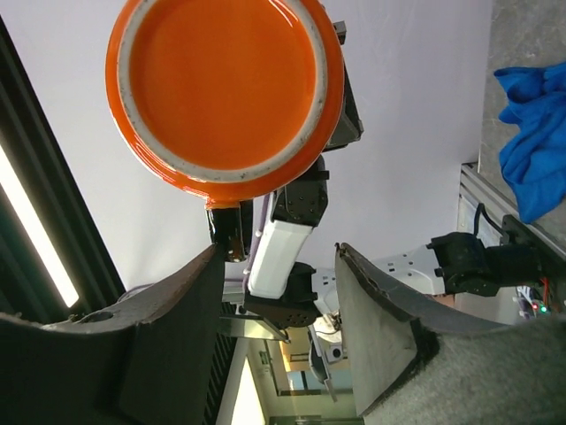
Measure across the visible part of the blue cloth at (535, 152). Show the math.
Physical size ≈ 20.5 cm
Endpoints: (530, 69), (539, 217)
Apparent size = √((539 − 530)² + (217 − 69)²) = 148 px
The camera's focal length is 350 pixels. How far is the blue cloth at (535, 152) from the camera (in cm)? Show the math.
Depth = focal length × physical size ÷ apparent size = 350 × 20.5 ÷ 148 = 48.5 cm
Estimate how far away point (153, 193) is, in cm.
84.6
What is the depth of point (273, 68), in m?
0.112
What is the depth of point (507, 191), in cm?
59.0
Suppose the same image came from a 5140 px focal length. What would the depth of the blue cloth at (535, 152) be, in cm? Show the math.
Depth = focal length × physical size ÷ apparent size = 5140 × 20.5 ÷ 148 = 712.0 cm
